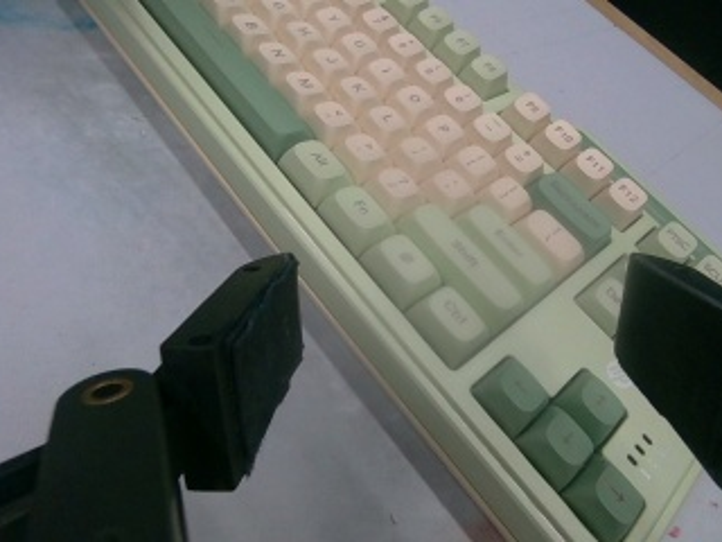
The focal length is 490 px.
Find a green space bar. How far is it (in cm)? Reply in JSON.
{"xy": [253, 100], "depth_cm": 17.5}
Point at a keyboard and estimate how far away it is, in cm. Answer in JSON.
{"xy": [456, 211], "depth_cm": 17.9}
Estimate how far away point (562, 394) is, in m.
0.15
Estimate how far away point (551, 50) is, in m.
0.34
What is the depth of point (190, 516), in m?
0.12
